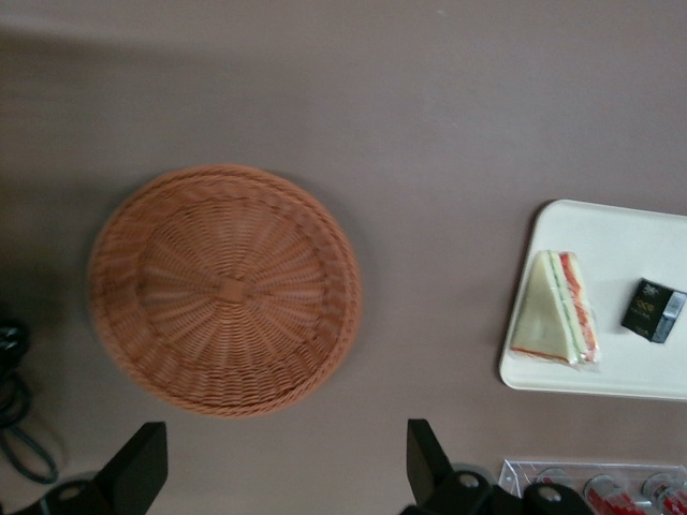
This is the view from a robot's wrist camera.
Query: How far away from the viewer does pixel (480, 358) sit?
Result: 58 centimetres
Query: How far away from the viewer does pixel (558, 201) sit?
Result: 53 centimetres
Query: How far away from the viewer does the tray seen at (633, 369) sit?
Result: 60 centimetres
